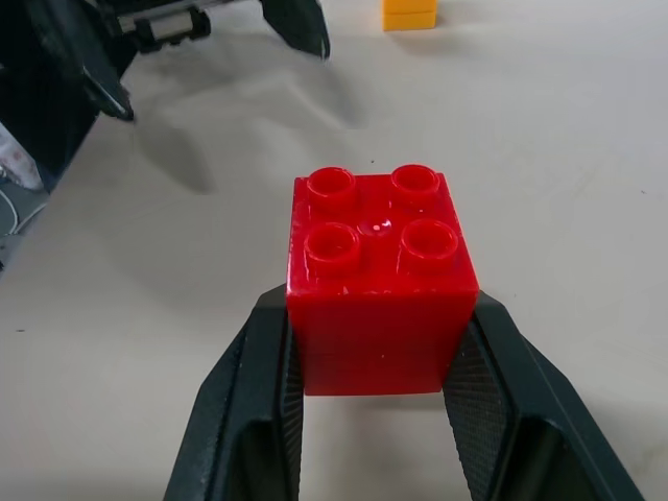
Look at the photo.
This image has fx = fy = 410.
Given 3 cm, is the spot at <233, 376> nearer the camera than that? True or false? false
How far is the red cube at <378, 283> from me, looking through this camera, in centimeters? 6.8 cm
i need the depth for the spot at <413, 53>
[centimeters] 23.0 cm
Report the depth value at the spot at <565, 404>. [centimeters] 6.0 cm
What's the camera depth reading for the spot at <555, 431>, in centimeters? 5.8 cm
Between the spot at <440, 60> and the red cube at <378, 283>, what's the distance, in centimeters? 19.7 cm
